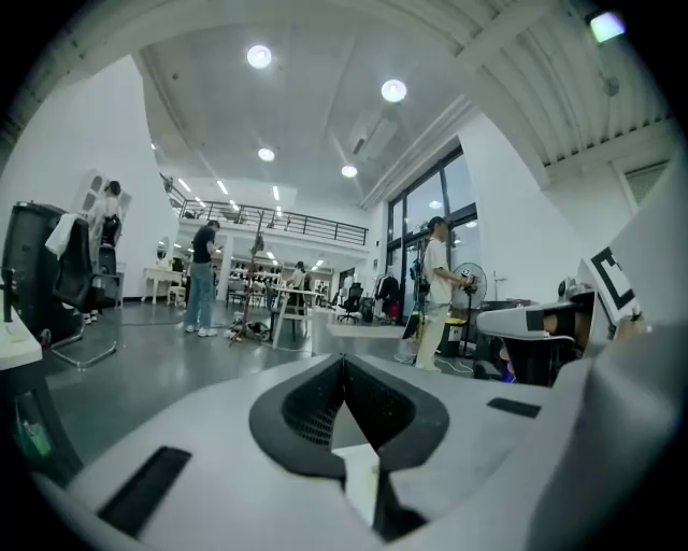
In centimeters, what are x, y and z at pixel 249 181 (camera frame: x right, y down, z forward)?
(-404.1, -407.1, 589.0)

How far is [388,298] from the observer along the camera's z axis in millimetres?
4678

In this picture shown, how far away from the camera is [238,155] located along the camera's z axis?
4.634 metres

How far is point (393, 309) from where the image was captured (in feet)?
15.140

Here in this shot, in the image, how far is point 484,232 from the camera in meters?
2.224

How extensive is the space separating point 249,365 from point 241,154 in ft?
22.671

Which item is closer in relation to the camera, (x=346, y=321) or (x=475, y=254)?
(x=475, y=254)

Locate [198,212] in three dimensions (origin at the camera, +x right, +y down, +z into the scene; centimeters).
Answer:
(-577.6, -250.8, 496.1)

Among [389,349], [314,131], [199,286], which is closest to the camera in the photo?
[199,286]

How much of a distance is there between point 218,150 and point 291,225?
4.176 m

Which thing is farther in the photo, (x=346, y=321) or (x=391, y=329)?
(x=346, y=321)

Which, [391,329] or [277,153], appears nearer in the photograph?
[391,329]

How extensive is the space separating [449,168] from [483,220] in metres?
2.110

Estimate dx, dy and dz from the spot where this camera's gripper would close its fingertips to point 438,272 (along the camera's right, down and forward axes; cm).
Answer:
(90.0, -7.9, 132.8)

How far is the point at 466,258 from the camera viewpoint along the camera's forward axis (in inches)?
113.20

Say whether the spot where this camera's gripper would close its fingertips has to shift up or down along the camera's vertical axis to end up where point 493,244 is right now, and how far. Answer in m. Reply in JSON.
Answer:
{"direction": "up", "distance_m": 0.552}

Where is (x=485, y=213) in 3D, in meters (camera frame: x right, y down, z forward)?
(2.468, -1.079, 2.205)

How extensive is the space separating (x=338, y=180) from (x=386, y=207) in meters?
2.179

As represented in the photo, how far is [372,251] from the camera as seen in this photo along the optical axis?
6.198 metres

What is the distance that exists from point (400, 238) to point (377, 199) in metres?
2.161

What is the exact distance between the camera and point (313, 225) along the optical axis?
630.7cm

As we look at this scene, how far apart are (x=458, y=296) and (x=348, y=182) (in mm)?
5573

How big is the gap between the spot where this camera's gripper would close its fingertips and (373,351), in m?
2.479

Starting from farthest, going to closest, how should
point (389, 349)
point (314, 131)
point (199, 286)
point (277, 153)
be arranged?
point (277, 153) → point (314, 131) → point (389, 349) → point (199, 286)

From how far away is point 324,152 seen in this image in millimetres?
4721

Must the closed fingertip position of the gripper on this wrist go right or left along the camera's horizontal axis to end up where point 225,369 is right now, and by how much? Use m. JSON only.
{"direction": "left", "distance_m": 1.060}

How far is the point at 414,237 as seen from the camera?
14.373 ft
